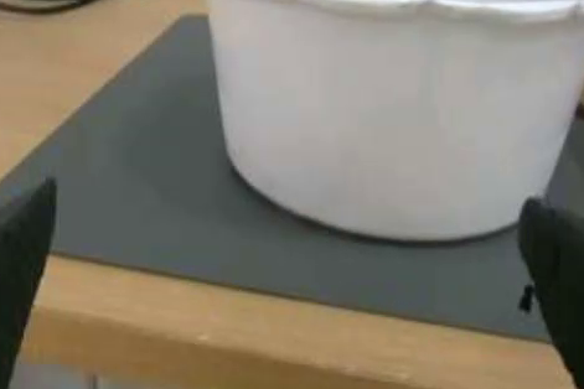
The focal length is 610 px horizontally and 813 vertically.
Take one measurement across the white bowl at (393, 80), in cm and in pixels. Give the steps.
Physical size ≈ 17.7 cm
Edge pixels: (216, 63), (577, 99)
Apparent size = sqrt((577 - 216)^2 + (99 - 63)^2) = 363 px
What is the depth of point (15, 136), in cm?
39.7
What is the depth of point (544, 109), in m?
0.278
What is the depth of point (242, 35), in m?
0.286
